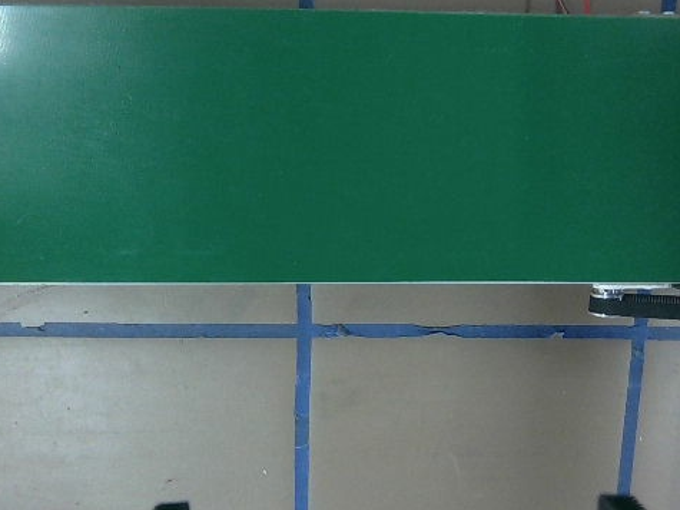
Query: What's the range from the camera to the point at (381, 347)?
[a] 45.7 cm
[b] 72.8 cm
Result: [a] 45.7 cm
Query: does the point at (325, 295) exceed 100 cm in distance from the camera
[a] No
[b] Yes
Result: [a] No
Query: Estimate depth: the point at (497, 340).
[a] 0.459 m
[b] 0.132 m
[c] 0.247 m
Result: [a] 0.459 m
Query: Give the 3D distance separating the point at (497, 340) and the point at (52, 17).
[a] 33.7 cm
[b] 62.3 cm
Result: [a] 33.7 cm
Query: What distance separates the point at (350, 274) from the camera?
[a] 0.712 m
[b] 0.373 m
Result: [b] 0.373 m
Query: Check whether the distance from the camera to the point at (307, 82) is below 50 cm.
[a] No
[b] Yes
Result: [b] Yes
